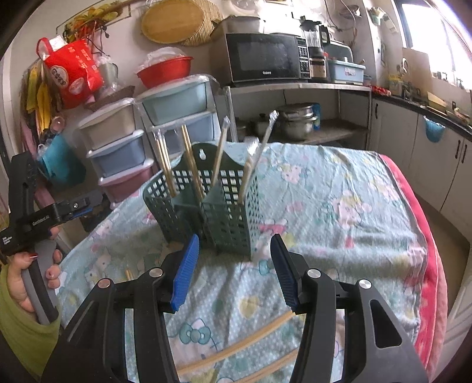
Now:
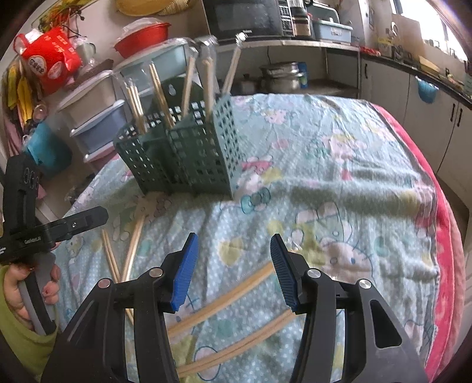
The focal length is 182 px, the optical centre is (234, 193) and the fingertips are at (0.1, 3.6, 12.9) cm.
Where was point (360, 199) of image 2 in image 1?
[358, 266]
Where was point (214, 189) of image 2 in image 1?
[236, 251]
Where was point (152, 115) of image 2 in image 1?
[180, 172]
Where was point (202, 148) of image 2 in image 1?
[229, 213]
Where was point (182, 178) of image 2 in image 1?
[206, 233]
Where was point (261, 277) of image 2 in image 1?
[272, 328]
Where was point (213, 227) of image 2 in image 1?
[235, 286]
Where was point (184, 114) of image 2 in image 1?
[213, 182]
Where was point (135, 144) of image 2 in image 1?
[165, 203]
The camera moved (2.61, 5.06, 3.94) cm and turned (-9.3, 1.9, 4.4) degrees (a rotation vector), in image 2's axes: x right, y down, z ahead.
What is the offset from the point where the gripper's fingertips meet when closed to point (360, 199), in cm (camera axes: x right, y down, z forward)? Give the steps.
Match in image 1: (358, 266)
Lens distortion: too large to triangulate
Estimated depth: about 18.6 cm
Right of the camera: about 15.6 cm
Down from the camera: about 0.7 cm
From the fingertips = (right, down, depth) - fingertips = (15.6, 0.7, 18.6) - (0.1, 3.6, 12.9) = (15.5, -2.9, 5.7) cm
Between the fingers? no
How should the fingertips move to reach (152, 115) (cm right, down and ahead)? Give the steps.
Match in image 1: (180, 172)
Lens distortion: too large to triangulate
Estimated depth: about 26.0 cm
Right of the camera: about -13.6 cm
Down from the camera: about -13.0 cm
From the fingertips = (right, down, depth) - fingertips = (-13.6, -13.0, 26.0) - (0.1, 3.6, 12.9) = (-13.7, -16.6, 13.1) cm
Between the fingers? no
